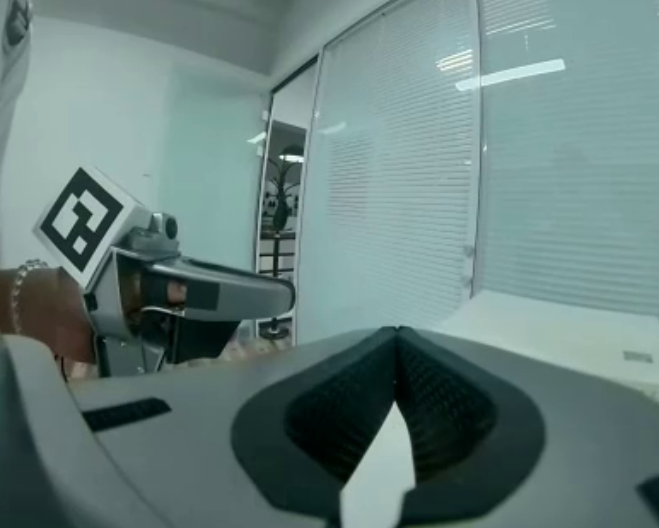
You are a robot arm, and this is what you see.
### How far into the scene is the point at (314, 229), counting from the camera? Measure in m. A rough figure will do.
About 1.42 metres.

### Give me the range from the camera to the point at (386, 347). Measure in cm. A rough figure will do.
10 centimetres, roughly.

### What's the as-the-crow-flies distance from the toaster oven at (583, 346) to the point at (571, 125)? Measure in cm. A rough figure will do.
Looks like 55 centimetres.

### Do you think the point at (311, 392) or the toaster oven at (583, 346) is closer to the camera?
Closer: the point at (311, 392)

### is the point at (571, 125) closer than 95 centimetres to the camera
Yes

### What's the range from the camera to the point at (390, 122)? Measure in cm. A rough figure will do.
I'd estimate 93 centimetres.

